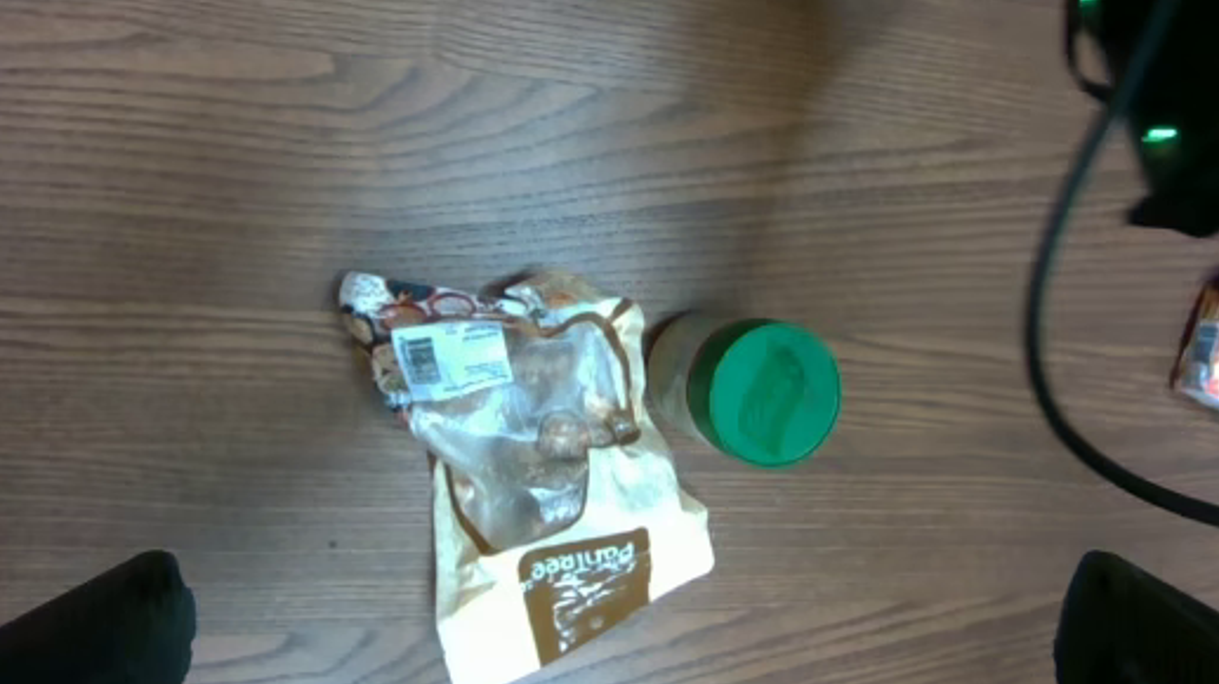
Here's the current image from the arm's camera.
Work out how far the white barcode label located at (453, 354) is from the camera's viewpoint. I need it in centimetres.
I'd say 34.6 centimeters.
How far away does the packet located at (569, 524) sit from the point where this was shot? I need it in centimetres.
The camera is 37.0 centimeters from the packet located at (569, 524).
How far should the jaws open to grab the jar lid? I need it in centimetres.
About 6.9 centimeters.
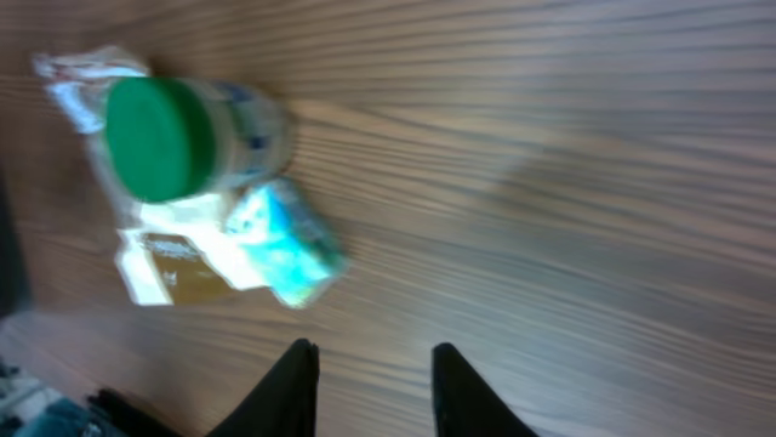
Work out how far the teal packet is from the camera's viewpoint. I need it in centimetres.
I'd say 24.6 centimeters.
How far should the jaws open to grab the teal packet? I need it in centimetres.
About 5.4 centimeters.
